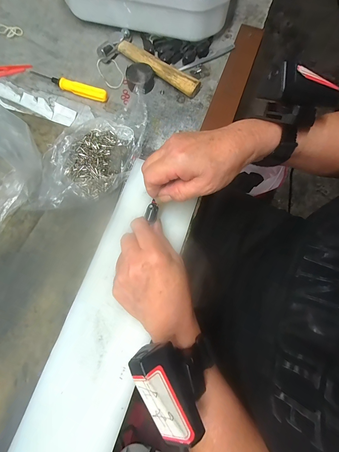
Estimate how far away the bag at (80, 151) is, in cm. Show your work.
Edges: (139, 92), (30, 209)
Physical size across the line of sight ~ 20.5 cm
Size in the image = sqrt((139 - 30)**2 + (209 - 92)**2) = 160 px
Focal length ~ 240 px
Distance = focal length * physical size / size in the image = 240 * 20.5 / 160 = 30.8 cm
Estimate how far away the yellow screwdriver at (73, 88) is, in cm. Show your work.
Edges: (29, 72), (107, 95)
Physical size across the line of sight ~ 11.7 cm
Size in the image = sqrt((107 - 29)**2 + (95 - 72)**2) = 81 px
Distance = focal length * physical size / size in the image = 240 * 11.7 / 81 = 34.7 cm
